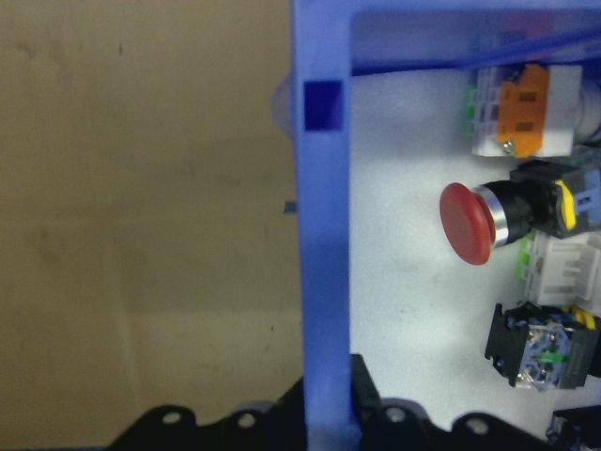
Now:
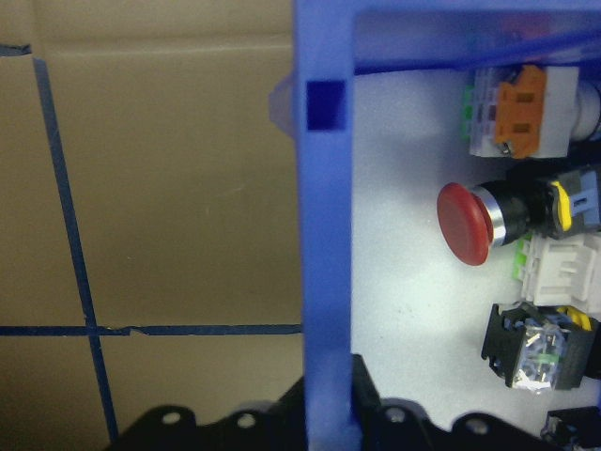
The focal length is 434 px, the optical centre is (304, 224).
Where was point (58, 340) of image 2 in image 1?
out of view
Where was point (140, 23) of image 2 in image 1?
out of view
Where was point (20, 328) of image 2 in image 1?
out of view
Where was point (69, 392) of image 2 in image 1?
out of view
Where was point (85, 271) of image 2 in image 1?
out of view
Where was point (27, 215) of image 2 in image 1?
out of view
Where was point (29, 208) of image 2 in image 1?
out of view
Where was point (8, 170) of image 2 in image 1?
out of view
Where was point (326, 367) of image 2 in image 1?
moved
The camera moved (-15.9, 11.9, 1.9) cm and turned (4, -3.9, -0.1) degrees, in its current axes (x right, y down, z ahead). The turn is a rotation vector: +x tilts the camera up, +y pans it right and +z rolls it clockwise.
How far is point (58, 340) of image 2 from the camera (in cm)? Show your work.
In image 1: out of view, so can't triangulate
Depth ~ 39.8 cm
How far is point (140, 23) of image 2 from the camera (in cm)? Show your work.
In image 1: out of view, so can't triangulate
Depth ~ 31.4 cm
